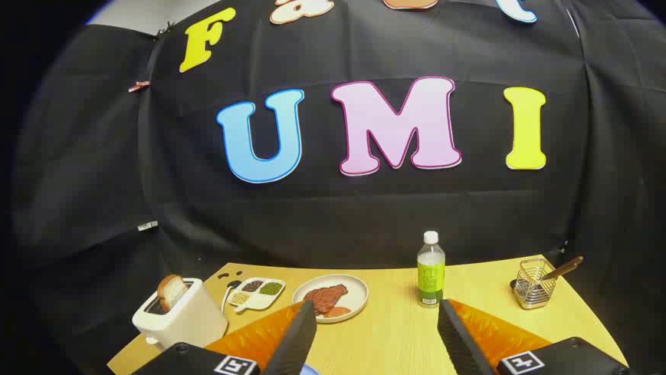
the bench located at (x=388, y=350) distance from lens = 15 in
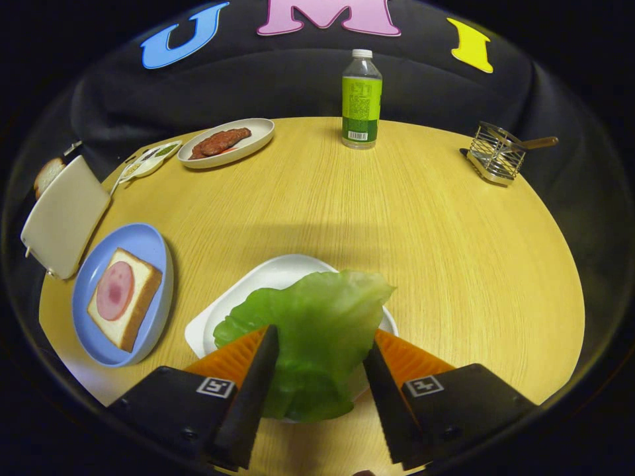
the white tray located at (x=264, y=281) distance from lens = 7 in
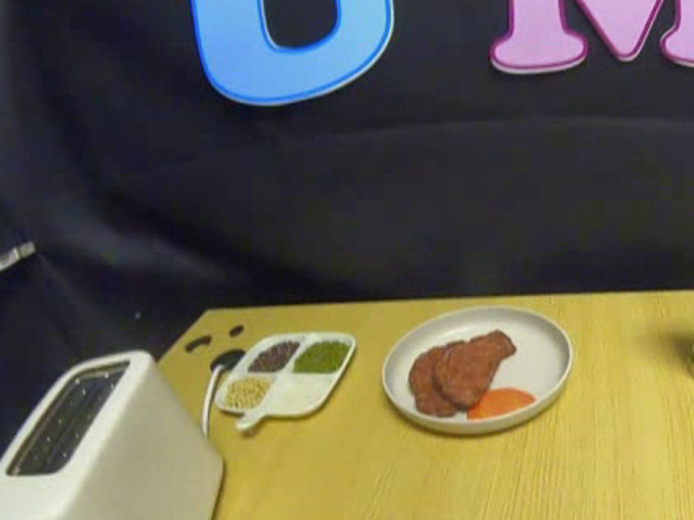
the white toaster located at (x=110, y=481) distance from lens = 13 in
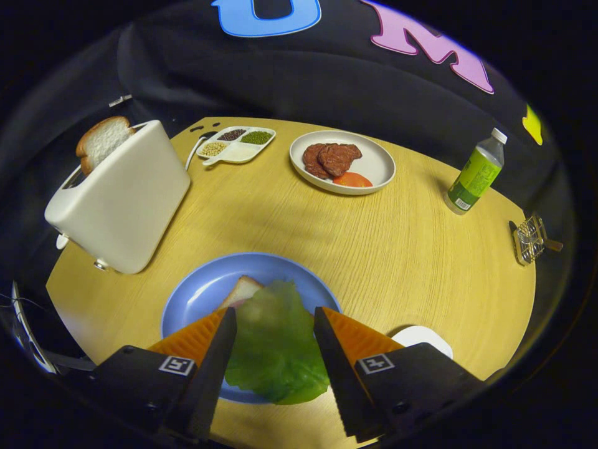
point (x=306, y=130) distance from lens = 19 in
